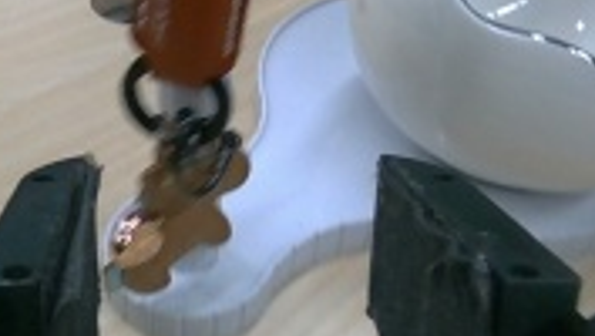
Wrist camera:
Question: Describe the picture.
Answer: Two dark gripper jaws frame a keychain with a brown figure-shaped charm, a black ring and an orange-brown piece, beside a glossy white rounded object on a white wavy-edged board over a light wooden surface.

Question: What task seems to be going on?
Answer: A gripper seems to be picking up or placing a keychain on a white, wavy-edged board.

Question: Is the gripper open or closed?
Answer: Open

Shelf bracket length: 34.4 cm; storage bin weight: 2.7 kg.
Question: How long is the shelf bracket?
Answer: 34.4 cm

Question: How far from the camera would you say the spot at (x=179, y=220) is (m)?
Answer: 0.209 m

